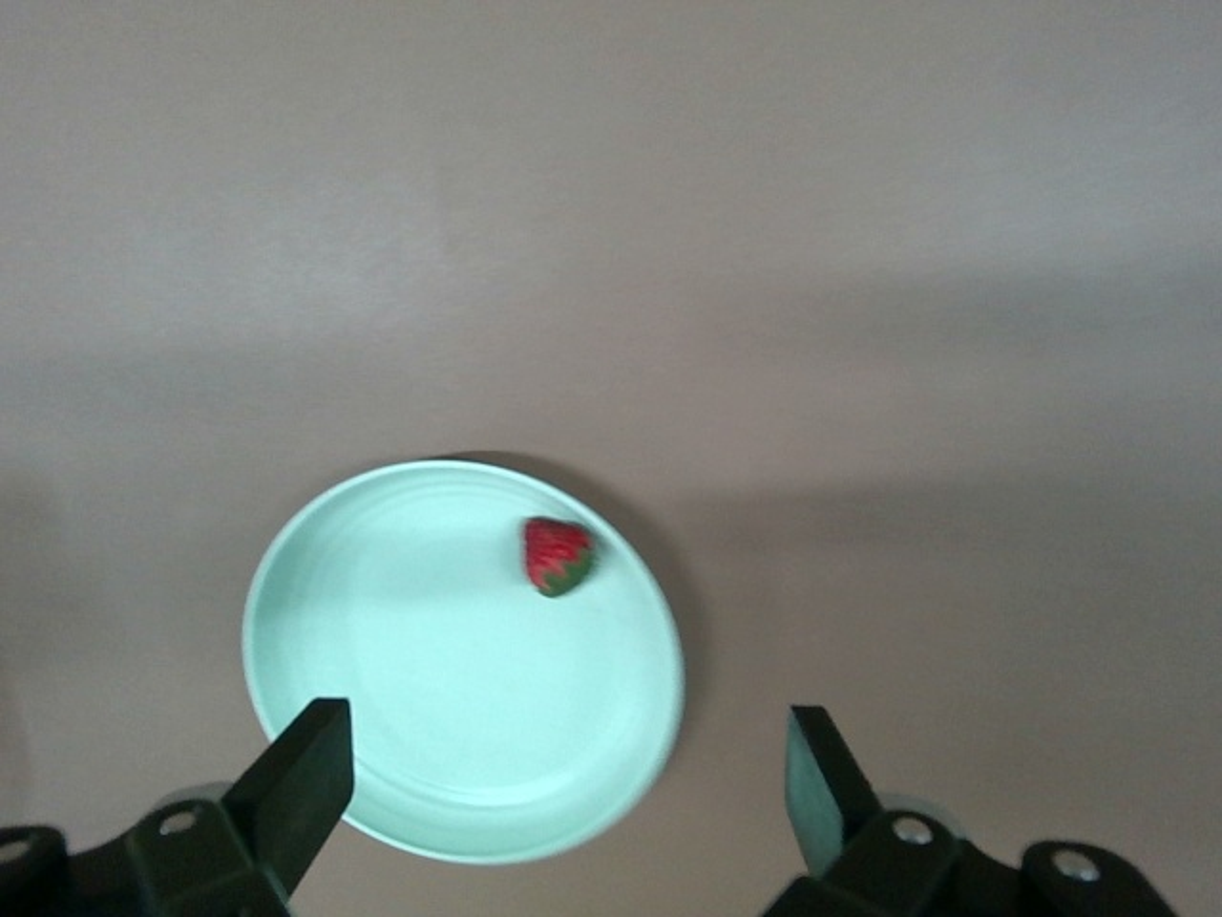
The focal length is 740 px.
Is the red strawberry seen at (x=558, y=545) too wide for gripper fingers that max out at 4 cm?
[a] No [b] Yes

a

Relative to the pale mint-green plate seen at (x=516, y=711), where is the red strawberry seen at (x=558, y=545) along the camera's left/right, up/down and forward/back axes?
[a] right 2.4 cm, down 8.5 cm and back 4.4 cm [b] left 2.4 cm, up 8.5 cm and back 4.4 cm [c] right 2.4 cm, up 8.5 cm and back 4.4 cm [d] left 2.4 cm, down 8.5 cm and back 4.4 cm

c

